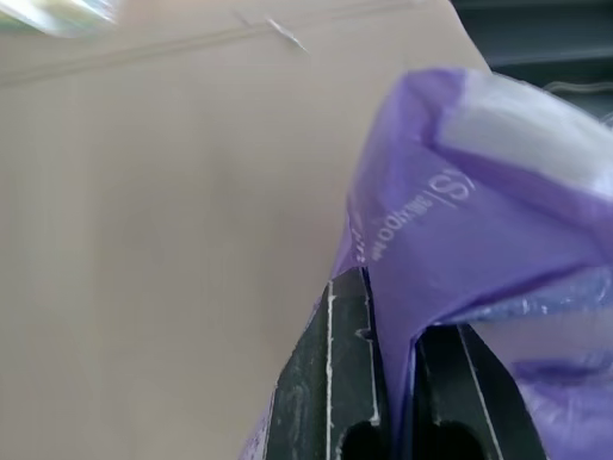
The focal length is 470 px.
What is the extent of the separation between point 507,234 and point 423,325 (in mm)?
27

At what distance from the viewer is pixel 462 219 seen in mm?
81

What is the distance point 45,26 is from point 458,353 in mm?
237

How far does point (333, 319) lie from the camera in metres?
0.07

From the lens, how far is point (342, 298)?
7.5 centimetres

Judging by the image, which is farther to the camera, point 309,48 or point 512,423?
point 309,48

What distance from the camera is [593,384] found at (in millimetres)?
100

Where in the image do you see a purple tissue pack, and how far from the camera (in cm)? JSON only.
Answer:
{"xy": [536, 300], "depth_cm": 7.8}

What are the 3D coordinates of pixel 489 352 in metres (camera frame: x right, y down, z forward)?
(0.026, 0.017, 0.065)

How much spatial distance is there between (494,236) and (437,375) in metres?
0.03

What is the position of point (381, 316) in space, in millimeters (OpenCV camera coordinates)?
(11, 13, 70)

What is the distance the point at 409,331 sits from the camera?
0.07 meters

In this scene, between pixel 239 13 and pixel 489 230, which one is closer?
pixel 489 230

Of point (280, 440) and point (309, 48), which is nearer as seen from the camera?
point (280, 440)

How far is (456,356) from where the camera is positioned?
0.212ft

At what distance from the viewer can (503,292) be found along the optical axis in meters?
0.07

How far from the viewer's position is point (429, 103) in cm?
10.1
